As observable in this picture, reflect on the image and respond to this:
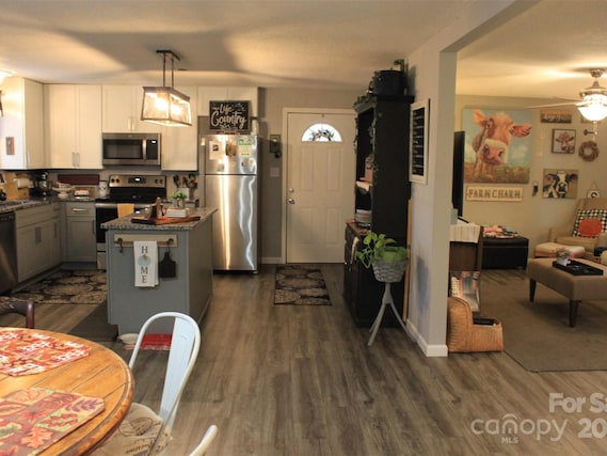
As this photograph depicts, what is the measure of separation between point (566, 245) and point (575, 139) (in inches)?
63.2

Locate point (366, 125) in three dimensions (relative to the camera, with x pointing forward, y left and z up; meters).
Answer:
(5.33, -0.63, 1.02)

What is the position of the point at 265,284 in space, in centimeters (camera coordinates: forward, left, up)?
(619, 44, -65)

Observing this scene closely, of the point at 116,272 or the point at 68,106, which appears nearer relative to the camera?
the point at 116,272

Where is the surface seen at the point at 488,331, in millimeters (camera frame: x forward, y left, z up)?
(4042, -1406, -788)

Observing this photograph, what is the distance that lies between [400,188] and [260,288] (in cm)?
220

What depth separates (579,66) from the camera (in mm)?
4974

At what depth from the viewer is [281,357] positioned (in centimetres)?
396

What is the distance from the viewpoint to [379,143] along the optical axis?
4.47 m

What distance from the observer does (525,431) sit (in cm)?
289

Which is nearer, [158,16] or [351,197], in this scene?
[158,16]

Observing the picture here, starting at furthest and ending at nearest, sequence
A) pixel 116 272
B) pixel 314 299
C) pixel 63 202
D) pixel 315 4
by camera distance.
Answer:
pixel 63 202 → pixel 314 299 → pixel 116 272 → pixel 315 4

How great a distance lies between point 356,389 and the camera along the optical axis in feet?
11.2

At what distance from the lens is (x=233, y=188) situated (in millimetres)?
6620

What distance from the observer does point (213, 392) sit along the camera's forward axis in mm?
3344

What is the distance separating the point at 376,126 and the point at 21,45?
10.0 feet

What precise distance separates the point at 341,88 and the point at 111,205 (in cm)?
321

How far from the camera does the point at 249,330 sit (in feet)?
14.9

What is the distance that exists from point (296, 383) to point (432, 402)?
0.87 metres

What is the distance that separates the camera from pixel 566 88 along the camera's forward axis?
20.7 feet

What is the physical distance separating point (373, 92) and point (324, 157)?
9.05ft

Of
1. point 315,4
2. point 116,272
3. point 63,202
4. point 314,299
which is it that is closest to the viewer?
point 315,4

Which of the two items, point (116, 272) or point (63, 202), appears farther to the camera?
point (63, 202)
